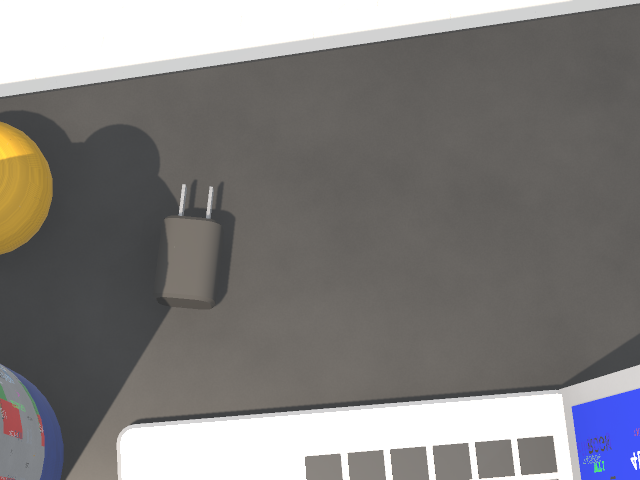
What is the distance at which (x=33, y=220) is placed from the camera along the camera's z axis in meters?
0.516

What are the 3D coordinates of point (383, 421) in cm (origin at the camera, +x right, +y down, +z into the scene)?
(2.8, 8.1, 51.9)

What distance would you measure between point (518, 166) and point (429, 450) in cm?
14.5

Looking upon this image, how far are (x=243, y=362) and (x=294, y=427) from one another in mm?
41

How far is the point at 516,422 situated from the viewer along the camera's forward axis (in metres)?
0.520

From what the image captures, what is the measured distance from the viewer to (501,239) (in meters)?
0.553

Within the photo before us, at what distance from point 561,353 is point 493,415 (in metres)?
0.047

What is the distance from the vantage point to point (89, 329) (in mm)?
539

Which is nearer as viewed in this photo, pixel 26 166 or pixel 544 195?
pixel 26 166

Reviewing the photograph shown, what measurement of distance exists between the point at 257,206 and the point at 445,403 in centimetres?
12.9

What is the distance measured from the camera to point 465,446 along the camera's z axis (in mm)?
516

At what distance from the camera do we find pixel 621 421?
47.1 centimetres

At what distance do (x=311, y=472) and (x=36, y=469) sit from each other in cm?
11.9

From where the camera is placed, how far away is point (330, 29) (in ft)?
4.169

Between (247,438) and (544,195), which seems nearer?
(247,438)

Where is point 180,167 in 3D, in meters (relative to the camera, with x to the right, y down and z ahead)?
(-0.067, -0.035, 0.559)

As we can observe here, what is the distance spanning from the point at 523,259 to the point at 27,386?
0.769ft

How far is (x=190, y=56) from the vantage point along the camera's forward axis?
1261 mm

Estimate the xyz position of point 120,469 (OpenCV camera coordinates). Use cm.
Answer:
(-8.8, 10.1, 51.3)

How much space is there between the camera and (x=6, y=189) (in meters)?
0.500
